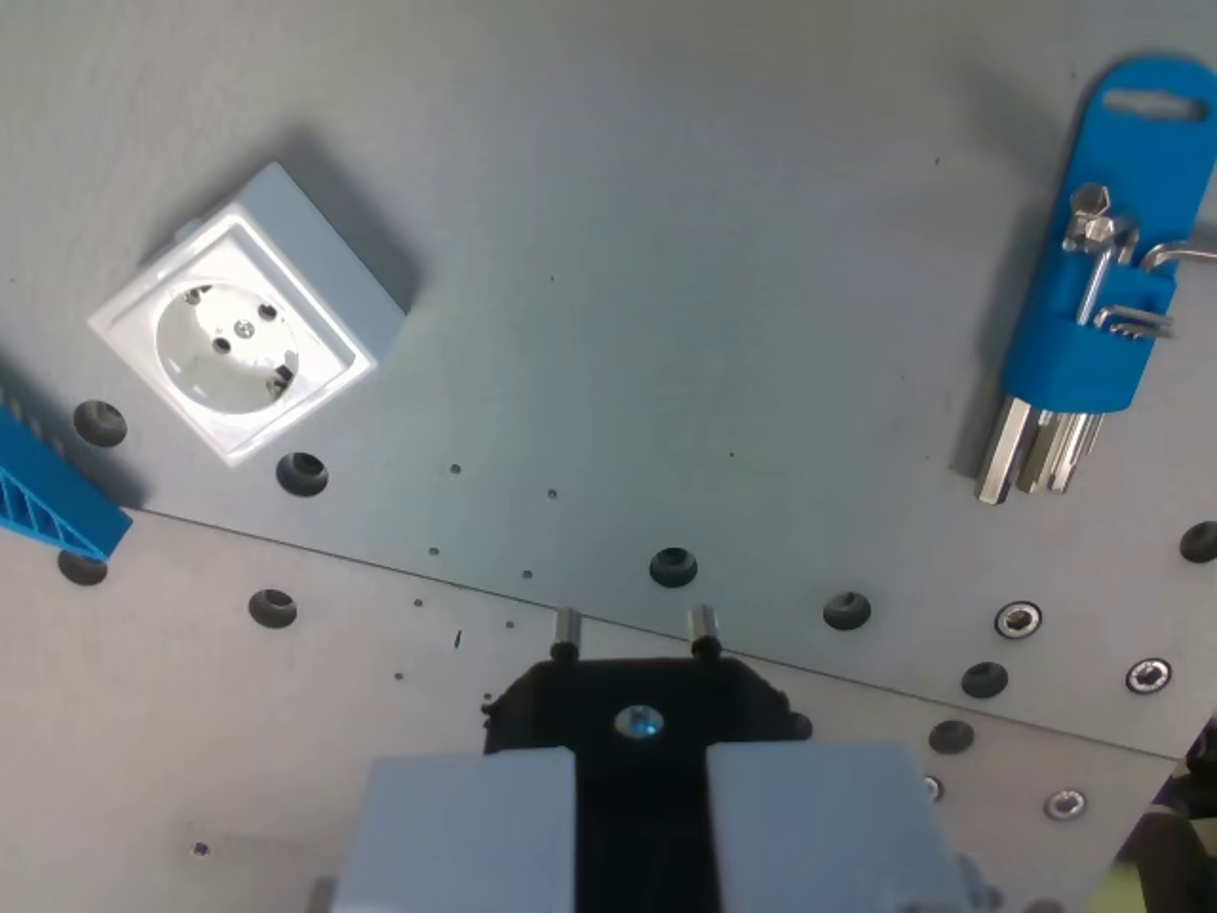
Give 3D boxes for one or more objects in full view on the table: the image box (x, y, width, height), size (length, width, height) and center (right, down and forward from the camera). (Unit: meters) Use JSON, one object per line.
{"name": "white power socket", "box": [89, 164, 316, 302], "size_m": [0.061, 0.060, 0.051], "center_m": [-0.107, -0.045, 0.361]}

